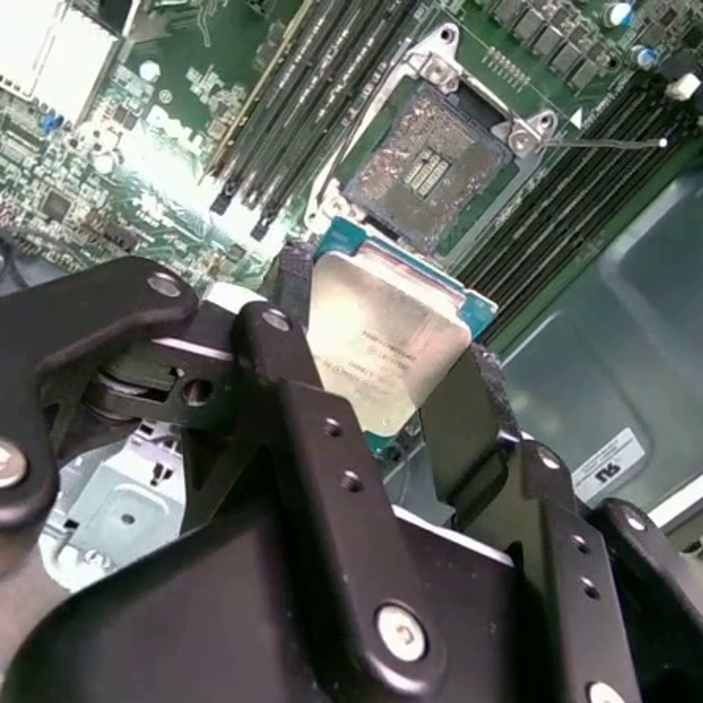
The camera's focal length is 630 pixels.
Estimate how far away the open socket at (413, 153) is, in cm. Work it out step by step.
Real size ≈ 7.5 cm
Endpoints: (364, 111), (491, 220)
Size in the image = √((491 − 364)² + (220 − 111)²) = 167 px
Depth = focal length × real size / size in the image = 630 × 7.5 / 167 = 28.3 cm
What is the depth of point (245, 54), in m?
0.26
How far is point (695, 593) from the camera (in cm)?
9.8
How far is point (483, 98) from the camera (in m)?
0.26
